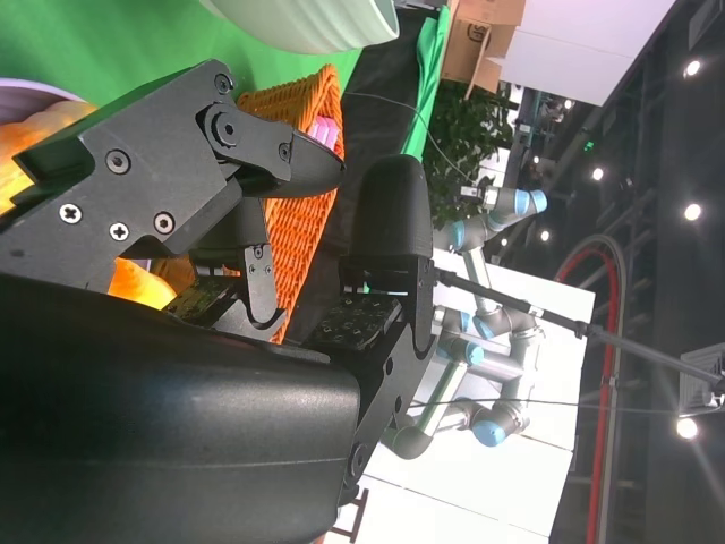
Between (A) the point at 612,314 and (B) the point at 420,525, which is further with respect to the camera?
(A) the point at 612,314

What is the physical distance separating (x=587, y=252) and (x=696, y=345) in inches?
96.52

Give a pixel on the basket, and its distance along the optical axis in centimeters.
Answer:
[301, 228], 53.3 centimeters

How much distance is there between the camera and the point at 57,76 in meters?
0.24

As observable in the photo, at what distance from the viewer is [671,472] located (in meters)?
3.35

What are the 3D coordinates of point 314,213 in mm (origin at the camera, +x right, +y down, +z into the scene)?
(-65, -70, 543)

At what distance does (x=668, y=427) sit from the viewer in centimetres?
346.8

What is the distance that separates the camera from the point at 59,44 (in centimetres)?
23.5

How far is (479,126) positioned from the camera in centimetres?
527.0

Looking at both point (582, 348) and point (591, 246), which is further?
point (591, 246)

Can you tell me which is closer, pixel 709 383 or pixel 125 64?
pixel 125 64

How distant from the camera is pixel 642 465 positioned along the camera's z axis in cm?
386.1

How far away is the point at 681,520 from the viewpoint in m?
3.17

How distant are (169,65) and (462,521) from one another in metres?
2.19

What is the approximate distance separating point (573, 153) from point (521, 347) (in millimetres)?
5283

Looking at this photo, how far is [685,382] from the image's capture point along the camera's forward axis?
3326 mm

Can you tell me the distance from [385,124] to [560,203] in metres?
5.79

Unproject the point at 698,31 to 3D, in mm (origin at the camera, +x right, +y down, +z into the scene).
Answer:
(3404, -2463, 4486)
